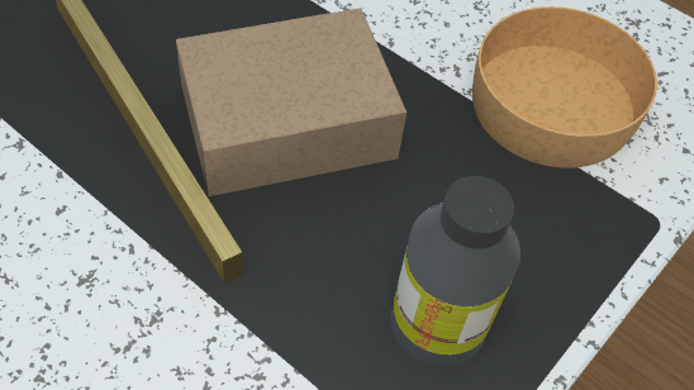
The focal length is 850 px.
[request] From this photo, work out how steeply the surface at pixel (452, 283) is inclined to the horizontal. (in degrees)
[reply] 61 deg
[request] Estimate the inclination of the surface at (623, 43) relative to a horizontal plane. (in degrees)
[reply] 89 deg
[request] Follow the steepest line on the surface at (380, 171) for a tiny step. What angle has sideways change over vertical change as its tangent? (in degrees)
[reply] 90 deg
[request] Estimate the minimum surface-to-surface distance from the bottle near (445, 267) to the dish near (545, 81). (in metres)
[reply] 0.101 m
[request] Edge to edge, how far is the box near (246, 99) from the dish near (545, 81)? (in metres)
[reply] 0.058 m
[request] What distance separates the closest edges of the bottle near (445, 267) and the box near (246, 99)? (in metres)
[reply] 0.085 m
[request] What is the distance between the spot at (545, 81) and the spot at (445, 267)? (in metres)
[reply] 0.233 m
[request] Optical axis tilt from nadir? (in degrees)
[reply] 35 deg
